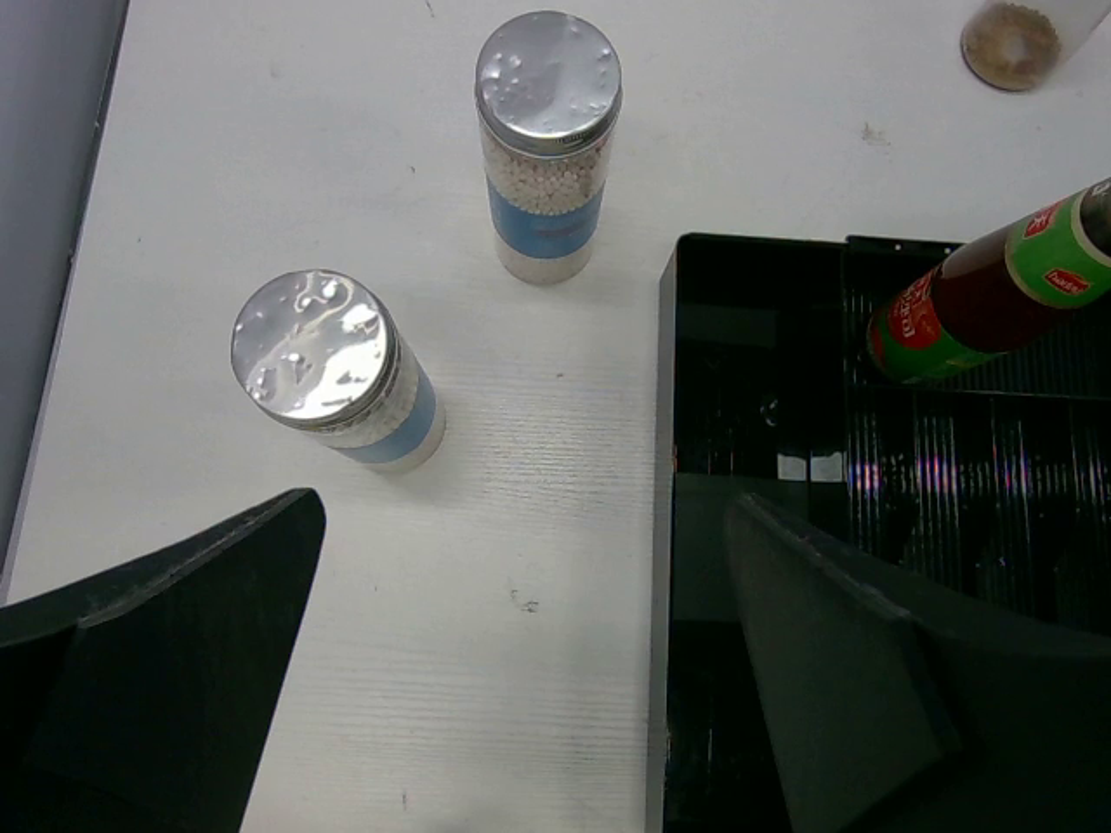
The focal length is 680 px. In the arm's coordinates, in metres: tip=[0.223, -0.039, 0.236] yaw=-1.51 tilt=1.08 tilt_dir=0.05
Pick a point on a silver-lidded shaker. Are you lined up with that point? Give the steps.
Silver-lidded shaker: at (549, 70)
Going straight down, the gripper lands at: (529, 541)
Offset right in the image ≈ 0.006 m
Offset up in the image ≈ 0.173 m
Image right, in the arm's axes = (cos(yaw), sin(yaw)) = (cos(-1.51), sin(-1.51)) = (0.061, -0.998)
Image up, in the arm's axes = (-sin(yaw), cos(yaw)) = (0.998, 0.061)
Move = offset right × image right + offset up × image up = 0.006 × (0.061, -0.998) + 0.173 × (0.998, 0.061) = (0.173, 0.005) m
New position = tip + move = (0.223, -0.039) + (0.173, 0.005) = (0.396, -0.034) m
Length of the move = √(0.173² + 0.005²) = 0.173 m
Lined up (within 0.02 m)? 0.173 ≥ 0.02, so no
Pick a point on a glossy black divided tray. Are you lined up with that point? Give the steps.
Glossy black divided tray: at (969, 481)
Going straight down, the gripper lands at: (529, 541)
Offset right in the image ≈ 0.244 m
Offset up in the image ≈ 0.033 m
Image right, in the arm's axes = (cos(yaw), sin(yaw)) = (cos(-1.51), sin(-1.51)) = (0.061, -0.998)
Image up, in the arm's axes = (-sin(yaw), cos(yaw)) = (0.998, 0.061)
Move = offset right × image right + offset up × image up = 0.244 × (0.061, -0.998) + 0.033 × (0.998, 0.061) = (0.048, -0.241) m
New position = tip + move = (0.223, -0.039) + (0.048, -0.241) = (0.271, -0.280) m
Length of the move = √(0.048² + (-0.241)²) = 0.246 m
Lined up (within 0.02 m)? 0.246 ≥ 0.02, so no
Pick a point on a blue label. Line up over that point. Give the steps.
Blue label: at (539, 235)
Going straight down, the gripper lands at: (529, 541)
Offset right in the image ≈ 0.003 m
Offset up in the image ≈ 0.147 m
Image right, in the arm's axes = (cos(yaw), sin(yaw)) = (cos(-1.51), sin(-1.51)) = (0.061, -0.998)
Image up, in the arm's axes = (-sin(yaw), cos(yaw)) = (0.998, 0.061)
Move = offset right × image right + offset up × image up = 0.003 × (0.061, -0.998) + 0.147 × (0.998, 0.061) = (0.147, 0.006) m
New position = tip + move = (0.223, -0.039) + (0.147, 0.006) = (0.370, -0.033) m
Length of the move = √(0.147² + 0.006²) = 0.147 m
Lined up before moving (within 0.02 m)? 0.147 ≥ 0.02, so no
